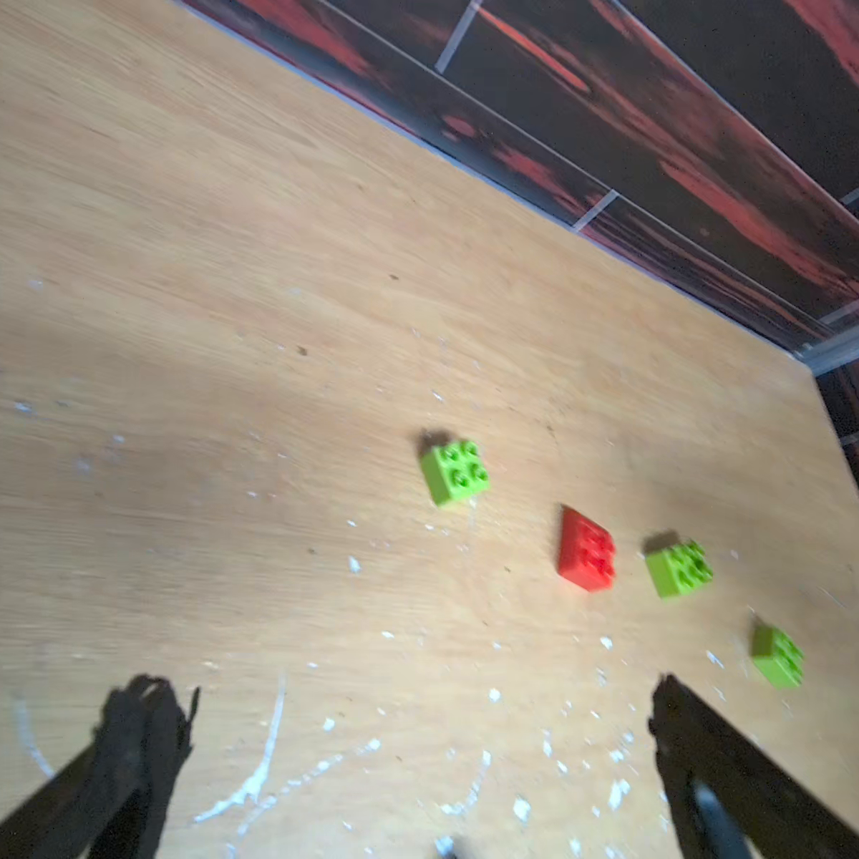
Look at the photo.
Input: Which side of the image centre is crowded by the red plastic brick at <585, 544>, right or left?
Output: Right.
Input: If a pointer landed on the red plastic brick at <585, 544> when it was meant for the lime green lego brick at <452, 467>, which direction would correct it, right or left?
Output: Left.
